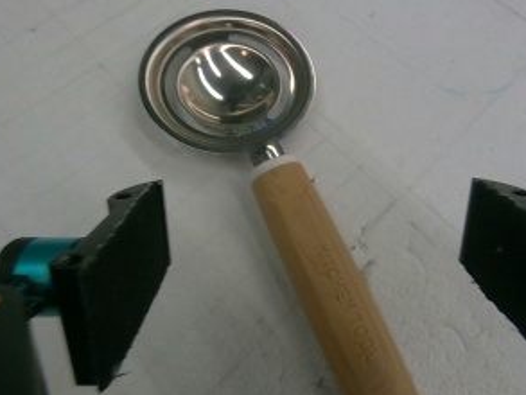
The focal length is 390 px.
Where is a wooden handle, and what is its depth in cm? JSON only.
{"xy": [340, 306], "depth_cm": 12.3}
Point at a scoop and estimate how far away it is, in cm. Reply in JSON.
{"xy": [225, 69], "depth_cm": 17.0}
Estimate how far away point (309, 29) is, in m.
0.192
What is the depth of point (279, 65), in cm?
17.3
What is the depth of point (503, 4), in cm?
20.6
